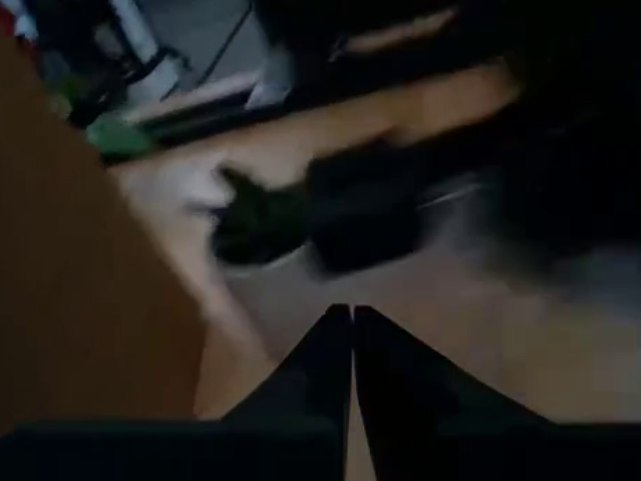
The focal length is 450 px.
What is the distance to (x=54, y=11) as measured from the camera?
2.447m

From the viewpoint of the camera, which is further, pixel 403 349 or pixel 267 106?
pixel 267 106

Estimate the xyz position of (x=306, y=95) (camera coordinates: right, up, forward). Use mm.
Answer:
(-16, 160, 498)

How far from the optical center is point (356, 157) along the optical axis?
0.421ft

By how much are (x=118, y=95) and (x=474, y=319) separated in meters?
2.798

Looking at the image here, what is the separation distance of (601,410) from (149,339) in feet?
0.697

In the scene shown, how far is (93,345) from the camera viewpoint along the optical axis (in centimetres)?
18.8

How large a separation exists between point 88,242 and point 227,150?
30.9 centimetres

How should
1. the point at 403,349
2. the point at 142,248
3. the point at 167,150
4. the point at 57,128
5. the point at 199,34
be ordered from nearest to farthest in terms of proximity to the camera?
the point at 403,349 < the point at 57,128 < the point at 142,248 < the point at 167,150 < the point at 199,34

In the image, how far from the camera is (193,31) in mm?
3147

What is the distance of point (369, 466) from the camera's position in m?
0.205

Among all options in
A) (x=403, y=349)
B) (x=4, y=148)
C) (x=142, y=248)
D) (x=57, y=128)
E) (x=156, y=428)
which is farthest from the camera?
(x=142, y=248)

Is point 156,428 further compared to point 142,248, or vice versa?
point 142,248

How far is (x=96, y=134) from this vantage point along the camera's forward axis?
1.405 ft

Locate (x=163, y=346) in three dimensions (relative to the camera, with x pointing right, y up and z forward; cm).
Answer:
(-8.6, -5.8, 24.2)

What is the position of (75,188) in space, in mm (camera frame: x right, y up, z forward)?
(-113, 24, 204)

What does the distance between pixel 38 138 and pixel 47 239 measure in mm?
46

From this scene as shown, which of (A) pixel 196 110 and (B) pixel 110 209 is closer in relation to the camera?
(B) pixel 110 209

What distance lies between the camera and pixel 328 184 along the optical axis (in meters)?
0.116

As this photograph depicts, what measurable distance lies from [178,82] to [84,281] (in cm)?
305.2

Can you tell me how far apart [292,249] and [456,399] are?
0.160 m

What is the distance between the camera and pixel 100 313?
198 mm

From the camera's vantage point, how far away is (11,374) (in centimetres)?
14.6
